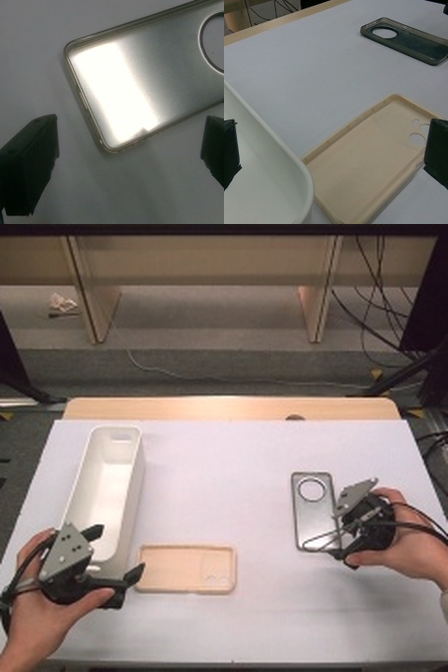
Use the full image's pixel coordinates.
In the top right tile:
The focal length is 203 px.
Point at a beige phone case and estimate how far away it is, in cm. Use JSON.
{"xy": [370, 158], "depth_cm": 21.3}
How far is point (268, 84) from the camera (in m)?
0.310
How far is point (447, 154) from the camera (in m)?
0.080
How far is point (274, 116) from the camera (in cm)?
26.1
